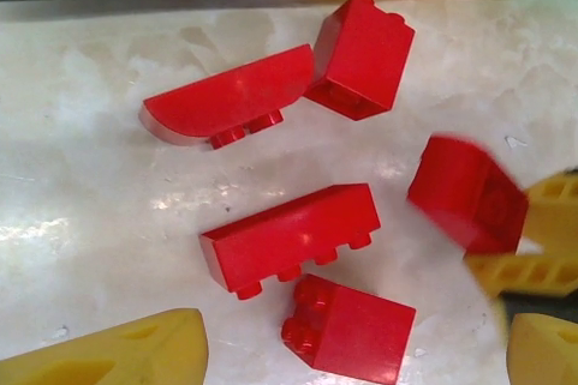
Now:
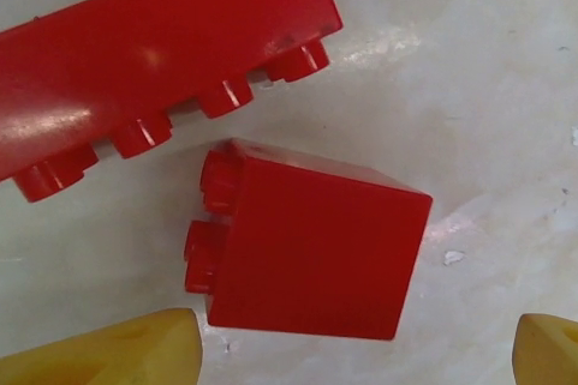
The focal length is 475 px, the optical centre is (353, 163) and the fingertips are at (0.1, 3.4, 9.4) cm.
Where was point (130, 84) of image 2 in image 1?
[294, 249]
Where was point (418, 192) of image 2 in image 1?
[409, 306]
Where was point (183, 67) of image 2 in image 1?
[316, 242]
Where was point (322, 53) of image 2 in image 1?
[369, 238]
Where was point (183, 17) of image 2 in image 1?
[319, 221]
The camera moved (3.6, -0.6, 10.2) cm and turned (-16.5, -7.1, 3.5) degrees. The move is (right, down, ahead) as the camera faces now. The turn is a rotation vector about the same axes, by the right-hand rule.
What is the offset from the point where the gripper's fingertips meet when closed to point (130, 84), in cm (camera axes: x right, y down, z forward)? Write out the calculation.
In image 1: (294, 249)
Lens distortion: small
Without the rotation = (294, 249) rotated by (16.5, 7.1, -3.5) degrees = (355, 112)
Parallax in x = 355 − 130 = 225 px
Pixels from centre = 355 − 353 = 2 px
Depth = (focal length × move right − pixels from centre × move ahead) ÷ parallax = (475 × 3.6 − 2 × 10.2) ÷ 225 = (1710 − 20.4) ÷ 225 = 1689.6 ÷ 225 = 7.5 cm
Right of the camera = (x − centre x) × depth ÷ focal length = (130 − 353) × 7.5 ÷ 475 = -3.5 cm
Down from the camera = (y − centre y) × depth ÷ focal length = (84 − 163) × 7.5 ÷ 475 = -1.2 cm
Offset = (right, down, depth) − fingertips = (-3.5, -1.2, 7.5) − (0.1, 3.4, 9.4) = (-3.6, -4.6, -1.9) cm
Between the fingers? no
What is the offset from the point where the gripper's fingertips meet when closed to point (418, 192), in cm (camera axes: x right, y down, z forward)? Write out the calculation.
In image 1: (409, 306)
Lens distortion: small
Without the rotation = (409, 306) rotated by (16.5, 7.1, -3.5) degrees = (471, 161)
Parallax in x = 471 − 418 = 53 px
Pixels from centre = 471 − 353 = 118 px
Depth = (focal length × move right − pixels from centre × move ahead) ÷ parallax = (475 × 3.6 − 118 × 10.2) ÷ 53 = (1710 − 1203.6) ÷ 53 = 506.4 ÷ 53 = 9.6 cm
Right of the camera = (x − centre x) × depth ÷ focal length = (418 − 353) × 9.6 ÷ 475 = 1.3 cm
Down from the camera = (y − centre y) × depth ÷ focal length = (192 − 163) × 9.6 ÷ 475 = 0.6 cm
Offset = (right, down, depth) − fingertips = (1.3, 0.6, 9.6) − (0.1, 3.4, 9.4) = (1.2, -2.8, 0.2) cm
Between the fingers? no
